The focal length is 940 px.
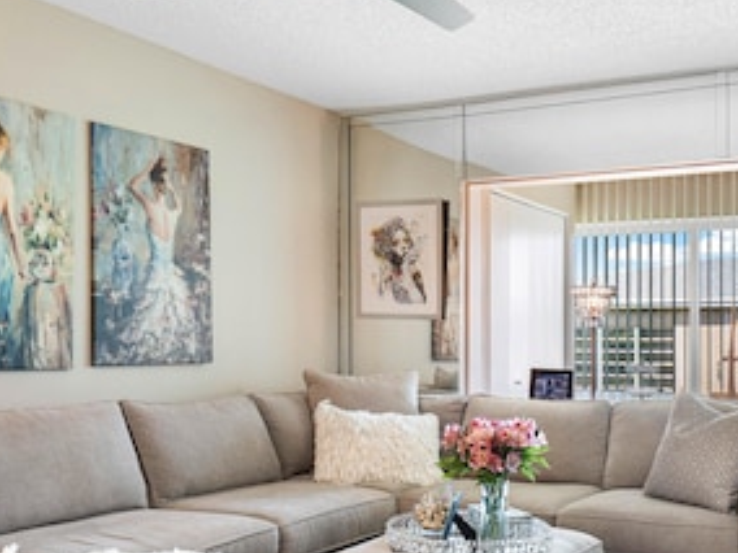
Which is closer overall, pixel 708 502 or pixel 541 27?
pixel 708 502

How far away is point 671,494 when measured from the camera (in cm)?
353

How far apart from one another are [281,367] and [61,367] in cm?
149

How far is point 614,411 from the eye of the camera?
4253 mm

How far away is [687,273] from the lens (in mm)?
5932

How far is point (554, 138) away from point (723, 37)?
1.19m

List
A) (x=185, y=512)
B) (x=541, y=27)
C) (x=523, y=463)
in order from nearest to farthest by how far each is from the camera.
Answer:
(x=523, y=463)
(x=185, y=512)
(x=541, y=27)

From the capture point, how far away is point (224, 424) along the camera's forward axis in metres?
4.20

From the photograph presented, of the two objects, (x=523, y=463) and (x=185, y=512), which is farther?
(x=185, y=512)

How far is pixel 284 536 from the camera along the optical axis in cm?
346

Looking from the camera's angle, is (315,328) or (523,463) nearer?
(523,463)

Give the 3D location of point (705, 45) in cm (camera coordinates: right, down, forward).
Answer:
(159, -109, 437)

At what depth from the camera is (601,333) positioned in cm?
616

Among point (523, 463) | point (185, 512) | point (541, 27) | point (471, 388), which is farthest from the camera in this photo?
point (471, 388)

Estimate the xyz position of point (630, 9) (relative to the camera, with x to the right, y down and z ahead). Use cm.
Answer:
(110, -112, 393)

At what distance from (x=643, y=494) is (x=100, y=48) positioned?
304 centimetres

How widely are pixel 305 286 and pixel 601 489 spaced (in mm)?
2216

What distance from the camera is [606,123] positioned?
5059 mm

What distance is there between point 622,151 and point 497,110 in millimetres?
787

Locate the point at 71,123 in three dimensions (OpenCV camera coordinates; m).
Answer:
(-1.24, -0.63, 4.16)

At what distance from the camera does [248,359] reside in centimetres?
504

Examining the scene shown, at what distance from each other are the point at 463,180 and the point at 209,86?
59.8 inches

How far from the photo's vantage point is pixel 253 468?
422cm
